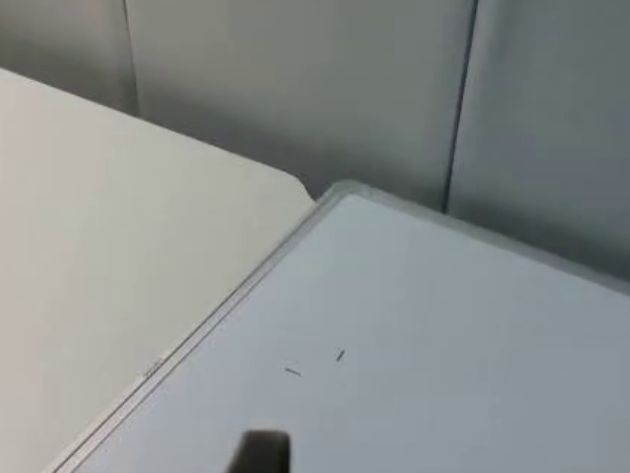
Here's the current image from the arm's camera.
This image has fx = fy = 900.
Prompt: Say whether the grey partition wall at pixel column 315, row 9 is located less than 46 cm from the camera that shot this.
Response: No

Prompt: Say whether the spot at pixel column 117, row 237 is located less than 50 cm from the camera that shot this.
Response: No

Prompt: Say whether the spot at pixel column 629, row 48 is located less than 92 cm from the camera that shot this.
Response: Yes

Prompt: Say whether the spot at pixel column 522, row 314 is located less than 100 cm from the camera that shot this.
Response: Yes

Prompt: Say whether the spot at pixel column 172, row 309 is located less than 110 cm from the camera that shot this.
Response: Yes

Prompt: Say whether the spot at pixel column 367, row 59 is located less than 200 cm from the camera that shot this.
Response: Yes

Prompt: The spot at pixel column 246, row 420: less than 50 cm from camera?
Response: No

